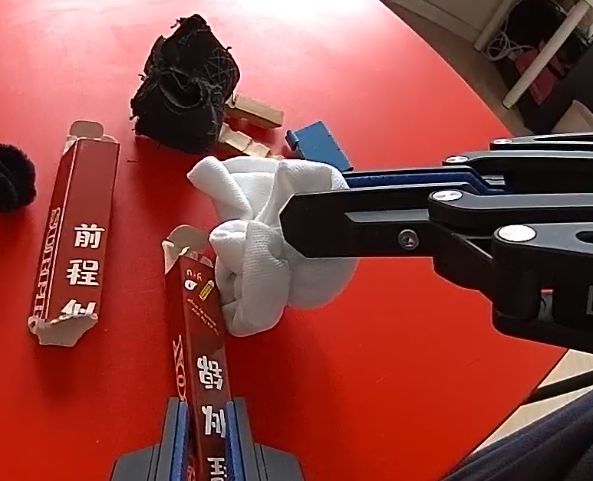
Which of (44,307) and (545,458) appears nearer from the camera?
(44,307)

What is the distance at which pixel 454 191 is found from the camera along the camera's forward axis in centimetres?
10.7

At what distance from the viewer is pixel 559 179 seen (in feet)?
0.411

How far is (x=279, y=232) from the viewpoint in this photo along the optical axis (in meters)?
0.134

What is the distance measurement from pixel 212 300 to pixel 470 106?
0.294 metres

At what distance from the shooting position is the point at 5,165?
0.447 feet

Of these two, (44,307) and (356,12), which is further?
(356,12)

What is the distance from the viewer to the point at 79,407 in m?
0.123

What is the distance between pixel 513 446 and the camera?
1.133 feet

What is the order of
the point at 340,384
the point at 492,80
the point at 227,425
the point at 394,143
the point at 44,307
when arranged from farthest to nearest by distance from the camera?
the point at 492,80
the point at 394,143
the point at 340,384
the point at 44,307
the point at 227,425

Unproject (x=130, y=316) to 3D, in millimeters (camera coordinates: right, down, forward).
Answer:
(-54, 25, 147)

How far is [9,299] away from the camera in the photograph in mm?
132

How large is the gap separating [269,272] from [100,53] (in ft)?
0.563

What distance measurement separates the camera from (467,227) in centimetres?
9.5

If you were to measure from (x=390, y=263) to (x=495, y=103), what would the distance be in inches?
66.75

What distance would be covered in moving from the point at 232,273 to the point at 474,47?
2.206 metres

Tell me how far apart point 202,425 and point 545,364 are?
0.611 feet

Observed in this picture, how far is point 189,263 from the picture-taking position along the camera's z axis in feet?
0.481

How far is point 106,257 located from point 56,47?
5.54 inches

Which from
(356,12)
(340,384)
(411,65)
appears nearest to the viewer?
(340,384)

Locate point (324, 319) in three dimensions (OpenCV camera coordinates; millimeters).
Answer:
(11, 30, 176)

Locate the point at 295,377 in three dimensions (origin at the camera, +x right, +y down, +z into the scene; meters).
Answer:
(0.000, 0.047, 0.158)

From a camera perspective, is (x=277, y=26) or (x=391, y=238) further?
(x=277, y=26)
